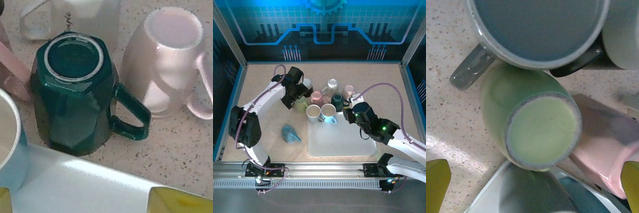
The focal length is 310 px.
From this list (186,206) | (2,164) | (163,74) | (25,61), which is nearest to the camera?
(186,206)

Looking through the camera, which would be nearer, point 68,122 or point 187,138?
point 68,122

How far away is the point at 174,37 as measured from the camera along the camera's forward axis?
27.5 cm

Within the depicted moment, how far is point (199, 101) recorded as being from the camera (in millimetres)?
367

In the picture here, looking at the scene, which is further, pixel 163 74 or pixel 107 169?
pixel 107 169

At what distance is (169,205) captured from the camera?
0.08 metres

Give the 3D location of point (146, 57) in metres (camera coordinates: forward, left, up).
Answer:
(0.285, -0.035, 0.045)

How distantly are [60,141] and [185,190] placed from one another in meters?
0.13

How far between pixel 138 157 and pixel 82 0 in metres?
0.17

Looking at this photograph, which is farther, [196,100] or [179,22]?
[196,100]

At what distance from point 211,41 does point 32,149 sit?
26.4 centimetres

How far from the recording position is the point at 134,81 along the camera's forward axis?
317 mm

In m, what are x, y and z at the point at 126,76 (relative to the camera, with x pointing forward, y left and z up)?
(0.329, -0.021, 0.032)

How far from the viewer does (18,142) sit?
0.707 feet

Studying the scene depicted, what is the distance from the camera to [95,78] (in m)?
0.24

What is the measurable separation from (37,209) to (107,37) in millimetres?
195

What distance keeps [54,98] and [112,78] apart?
4.9cm

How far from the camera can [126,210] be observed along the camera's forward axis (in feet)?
0.99

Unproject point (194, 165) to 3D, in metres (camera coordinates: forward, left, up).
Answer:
(0.330, -0.088, -0.059)

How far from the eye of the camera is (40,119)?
0.945ft

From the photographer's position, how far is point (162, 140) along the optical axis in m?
0.34

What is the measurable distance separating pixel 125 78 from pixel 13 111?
5.56 inches

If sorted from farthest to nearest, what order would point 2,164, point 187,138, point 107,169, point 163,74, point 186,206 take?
point 187,138 → point 107,169 → point 163,74 → point 2,164 → point 186,206
